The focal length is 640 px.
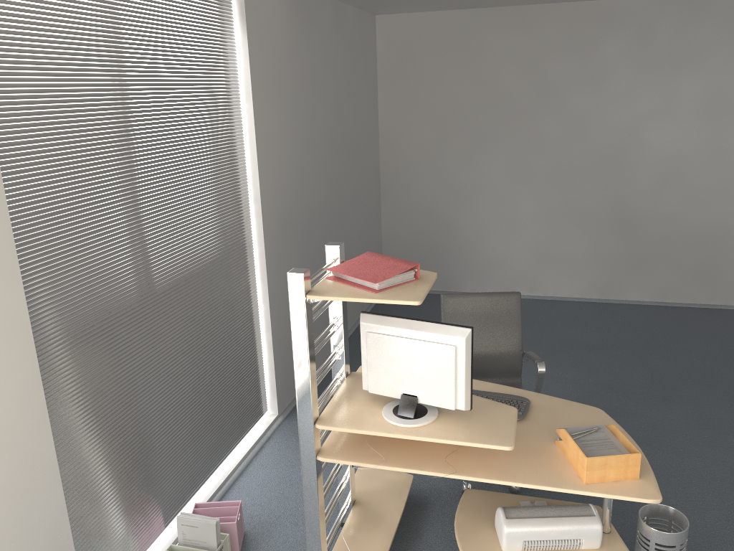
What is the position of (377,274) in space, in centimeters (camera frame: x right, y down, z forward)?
(4, 0, 265)

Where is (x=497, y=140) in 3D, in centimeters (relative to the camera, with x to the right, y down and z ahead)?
(135, -140, 661)

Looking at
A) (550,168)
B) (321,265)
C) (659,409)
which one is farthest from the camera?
(550,168)

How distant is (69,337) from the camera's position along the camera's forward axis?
2591 millimetres

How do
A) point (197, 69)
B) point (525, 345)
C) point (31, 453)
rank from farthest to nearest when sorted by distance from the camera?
point (525, 345) > point (197, 69) > point (31, 453)

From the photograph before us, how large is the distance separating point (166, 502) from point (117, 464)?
52cm

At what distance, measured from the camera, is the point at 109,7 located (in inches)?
108

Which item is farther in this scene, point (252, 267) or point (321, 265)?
point (321, 265)

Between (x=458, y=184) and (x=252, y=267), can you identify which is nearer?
(x=252, y=267)

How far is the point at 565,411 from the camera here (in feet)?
10.1

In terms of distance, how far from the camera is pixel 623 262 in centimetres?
662

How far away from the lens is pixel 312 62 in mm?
4895

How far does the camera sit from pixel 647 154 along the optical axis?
247 inches

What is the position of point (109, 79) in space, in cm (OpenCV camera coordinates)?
(-112, -85, 276)

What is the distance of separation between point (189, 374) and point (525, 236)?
14.3ft

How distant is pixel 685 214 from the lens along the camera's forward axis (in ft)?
20.8

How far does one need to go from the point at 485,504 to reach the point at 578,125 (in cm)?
444

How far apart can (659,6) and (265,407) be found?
5.04 m

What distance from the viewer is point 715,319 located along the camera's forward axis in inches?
243

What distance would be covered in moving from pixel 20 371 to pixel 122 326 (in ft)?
2.21

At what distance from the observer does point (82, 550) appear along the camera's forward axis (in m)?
2.72

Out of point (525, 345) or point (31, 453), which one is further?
point (525, 345)

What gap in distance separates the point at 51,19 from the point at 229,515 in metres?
2.46
